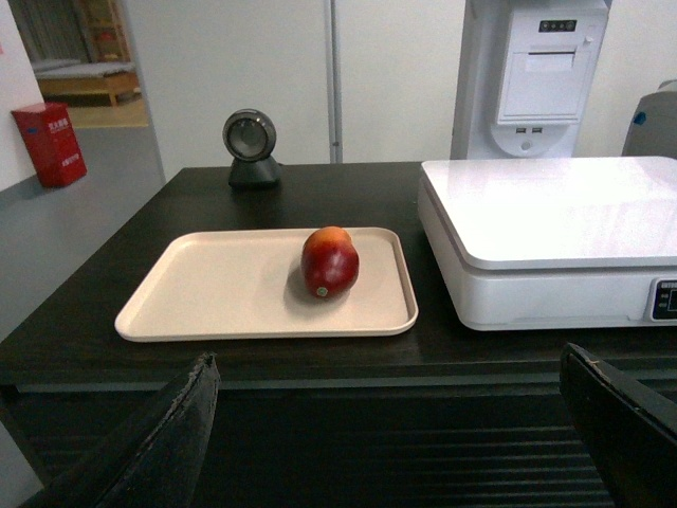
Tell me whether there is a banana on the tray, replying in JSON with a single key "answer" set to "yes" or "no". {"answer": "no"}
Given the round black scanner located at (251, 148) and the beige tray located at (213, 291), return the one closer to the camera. Going with the beige tray.
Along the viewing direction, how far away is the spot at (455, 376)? The spot at (455, 376) sits about 381 millimeters away.
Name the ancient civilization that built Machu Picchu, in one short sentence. Machu Picchu was built by the Inca.
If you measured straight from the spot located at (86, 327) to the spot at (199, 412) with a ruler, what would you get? Just about 422 millimeters.
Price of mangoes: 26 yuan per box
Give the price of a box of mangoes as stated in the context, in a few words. 26 yuan
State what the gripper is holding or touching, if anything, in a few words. Nothing; it's empty
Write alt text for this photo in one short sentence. A red and orange fruit sits on a beige tray on a dark counter beside a white scale-like device.
